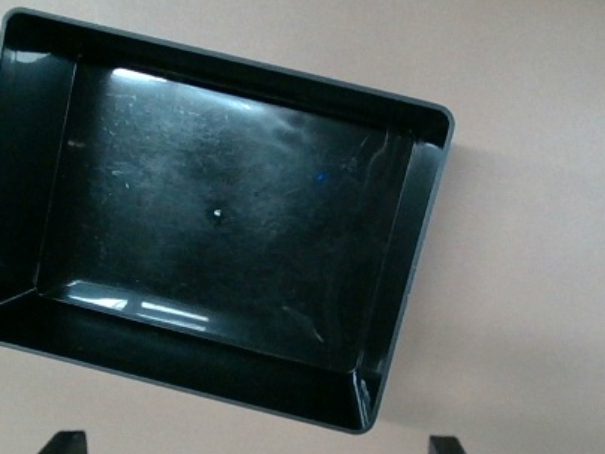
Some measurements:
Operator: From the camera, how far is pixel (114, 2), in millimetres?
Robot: 494
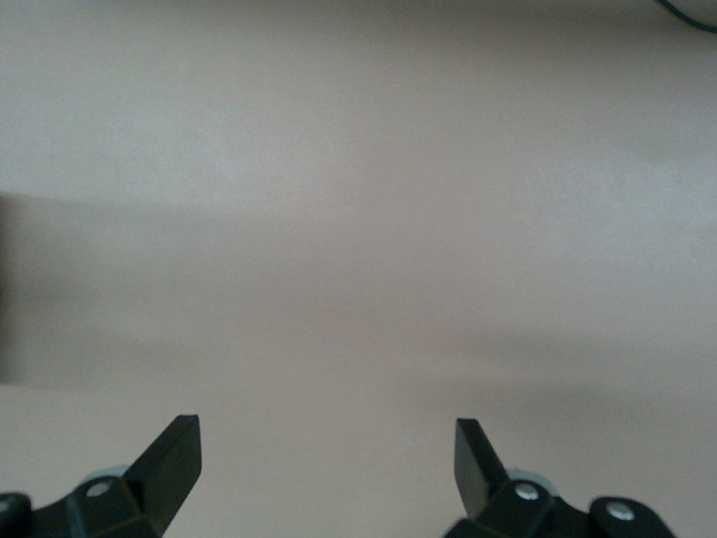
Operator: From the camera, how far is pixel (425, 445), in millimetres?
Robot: 568
